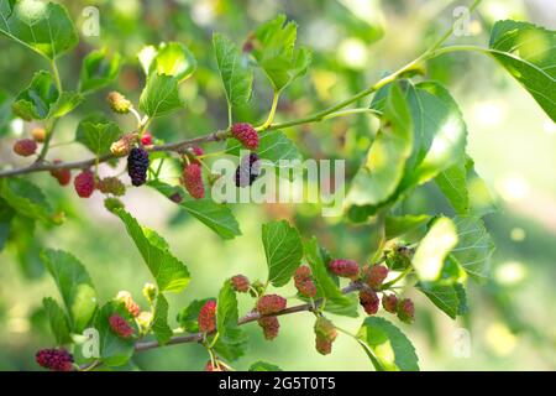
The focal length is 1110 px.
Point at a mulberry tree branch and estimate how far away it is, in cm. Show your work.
Pixel: (244, 322)
Edges: (135, 349), (365, 285)
Span in pixels = √((365 - 135)² + (349 - 285)²) = 239 px
Physical span ≈ 12.6 cm
Depth = focal length × physical span / span in pixels = 1110 × 12.6 / 239 = 58.5 cm
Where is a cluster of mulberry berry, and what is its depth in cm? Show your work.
Pixel: (267, 313)
Edges: (268, 339), (272, 295)
Span in pixels = √((272 - 268)² + (339 - 295)²) = 44 px
Physical span ≈ 2.2 cm
Depth = focal length × physical span / span in pixels = 1110 × 2.2 / 44 = 55.5 cm
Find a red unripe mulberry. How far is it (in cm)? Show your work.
Pixel: (54, 359)
Edges: (35, 355), (72, 363)
Span in pixels = √((72 - 35)² + (363 - 355)²) = 38 px
Physical span ≈ 2.1 cm
Depth = focal length × physical span / span in pixels = 1110 × 2.1 / 38 = 61.3 cm
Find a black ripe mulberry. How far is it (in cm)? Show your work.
Pixel: (137, 166)
Edges: (137, 147), (137, 186)
Span in pixels = 186 - 147 = 39 px
Physical span ≈ 1.9 cm
Depth = focal length × physical span / span in pixels = 1110 × 1.9 / 39 = 54.1 cm
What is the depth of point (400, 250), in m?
0.542
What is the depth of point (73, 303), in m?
0.637
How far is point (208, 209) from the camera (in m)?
0.590
